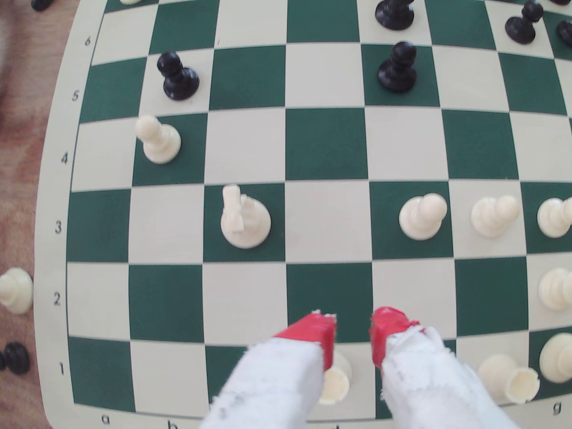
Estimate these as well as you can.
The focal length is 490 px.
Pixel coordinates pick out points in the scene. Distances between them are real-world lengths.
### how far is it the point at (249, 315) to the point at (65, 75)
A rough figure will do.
About 0.17 m.

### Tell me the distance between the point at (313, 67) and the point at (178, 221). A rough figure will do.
About 0.10 m.

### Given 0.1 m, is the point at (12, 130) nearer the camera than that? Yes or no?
No.

